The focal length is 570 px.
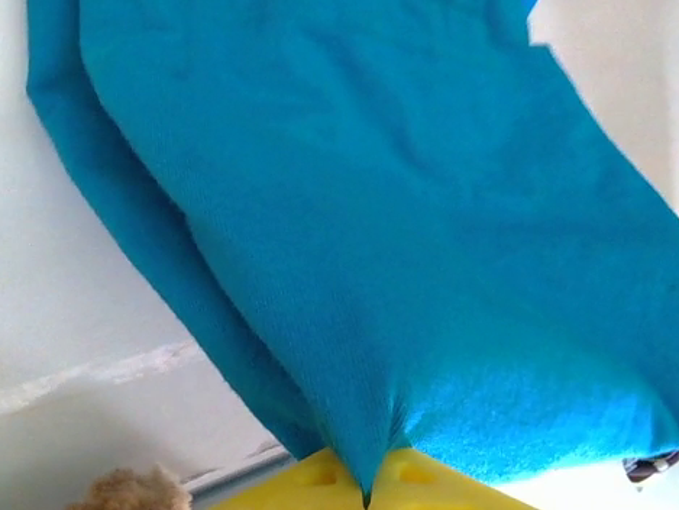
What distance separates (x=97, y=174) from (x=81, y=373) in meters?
0.08

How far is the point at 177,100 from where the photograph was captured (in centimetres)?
18.1

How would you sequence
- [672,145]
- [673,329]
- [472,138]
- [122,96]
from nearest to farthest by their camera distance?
1. [122,96]
2. [673,329]
3. [472,138]
4. [672,145]

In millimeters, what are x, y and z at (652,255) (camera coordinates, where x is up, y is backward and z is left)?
(0, -219, -123)

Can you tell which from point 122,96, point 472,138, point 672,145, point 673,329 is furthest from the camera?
point 672,145

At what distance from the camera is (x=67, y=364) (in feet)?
0.69

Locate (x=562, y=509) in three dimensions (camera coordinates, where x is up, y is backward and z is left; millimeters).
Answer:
(-187, -407, -164)

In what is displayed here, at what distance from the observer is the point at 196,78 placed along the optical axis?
192 millimetres

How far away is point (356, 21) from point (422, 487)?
0.20 meters

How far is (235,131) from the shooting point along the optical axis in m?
0.18

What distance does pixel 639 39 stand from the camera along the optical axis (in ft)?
1.15

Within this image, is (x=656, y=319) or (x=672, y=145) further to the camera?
(x=672, y=145)

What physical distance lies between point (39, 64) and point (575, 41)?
0.27 m

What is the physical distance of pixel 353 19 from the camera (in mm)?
235

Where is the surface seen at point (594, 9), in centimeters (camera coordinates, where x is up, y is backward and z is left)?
(14.2, -32.4, -14.7)

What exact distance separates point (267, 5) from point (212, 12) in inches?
0.89

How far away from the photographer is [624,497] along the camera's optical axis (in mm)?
451

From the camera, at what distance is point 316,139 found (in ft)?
0.68

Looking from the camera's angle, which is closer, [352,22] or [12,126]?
[12,126]

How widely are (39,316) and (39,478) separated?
0.06m

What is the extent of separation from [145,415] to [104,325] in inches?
1.64

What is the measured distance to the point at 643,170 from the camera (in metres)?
0.38

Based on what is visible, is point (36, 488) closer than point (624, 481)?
Yes
